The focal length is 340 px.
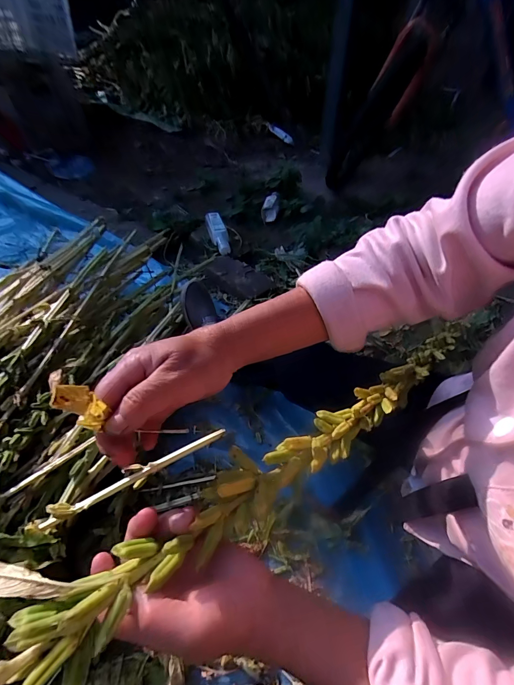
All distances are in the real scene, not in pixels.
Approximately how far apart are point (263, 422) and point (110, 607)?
0.600m

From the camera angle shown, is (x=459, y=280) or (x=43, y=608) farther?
(x=459, y=280)

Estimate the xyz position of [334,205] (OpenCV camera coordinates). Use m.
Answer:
(0.348, -0.606, 1.530)

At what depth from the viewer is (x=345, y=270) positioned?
27.1 cm

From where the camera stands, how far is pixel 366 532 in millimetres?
578

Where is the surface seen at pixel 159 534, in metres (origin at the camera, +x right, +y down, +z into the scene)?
(-0.063, 0.125, 0.217)

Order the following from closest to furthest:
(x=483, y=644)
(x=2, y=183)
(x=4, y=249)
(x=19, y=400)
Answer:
(x=483, y=644), (x=19, y=400), (x=4, y=249), (x=2, y=183)

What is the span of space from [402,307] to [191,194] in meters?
1.479

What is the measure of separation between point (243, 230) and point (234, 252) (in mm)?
243

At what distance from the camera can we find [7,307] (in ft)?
2.269

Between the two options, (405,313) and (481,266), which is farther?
(405,313)

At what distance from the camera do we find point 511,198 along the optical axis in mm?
197

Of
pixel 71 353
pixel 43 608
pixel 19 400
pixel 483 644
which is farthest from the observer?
pixel 71 353

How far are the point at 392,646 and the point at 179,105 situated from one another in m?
2.581

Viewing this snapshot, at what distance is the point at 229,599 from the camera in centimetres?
19.6

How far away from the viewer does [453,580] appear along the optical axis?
307mm

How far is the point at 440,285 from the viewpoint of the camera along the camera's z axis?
9.99 inches

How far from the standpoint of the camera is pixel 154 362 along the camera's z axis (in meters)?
0.215

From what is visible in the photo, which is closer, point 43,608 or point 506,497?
point 43,608

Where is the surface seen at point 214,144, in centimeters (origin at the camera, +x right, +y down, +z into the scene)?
(-23.4, -111.8, 201.7)

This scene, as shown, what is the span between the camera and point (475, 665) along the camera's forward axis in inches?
7.95

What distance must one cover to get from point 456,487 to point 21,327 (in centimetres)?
73.7

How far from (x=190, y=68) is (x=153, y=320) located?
82.27 inches
